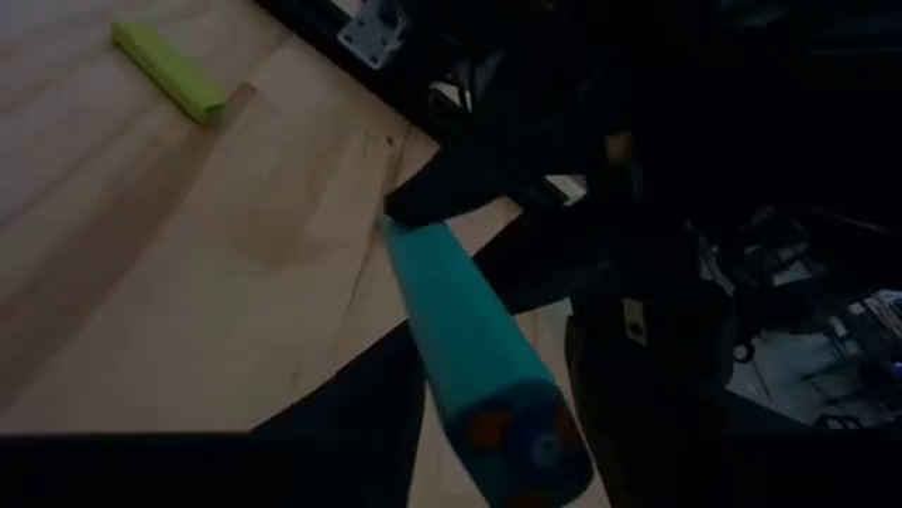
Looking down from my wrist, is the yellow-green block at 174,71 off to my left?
yes
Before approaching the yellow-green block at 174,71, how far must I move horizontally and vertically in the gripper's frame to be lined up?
left 19.4 centimeters, then up 6.9 centimeters
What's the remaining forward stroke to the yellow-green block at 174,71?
approx. 22.2 centimeters
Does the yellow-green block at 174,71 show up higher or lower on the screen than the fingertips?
higher
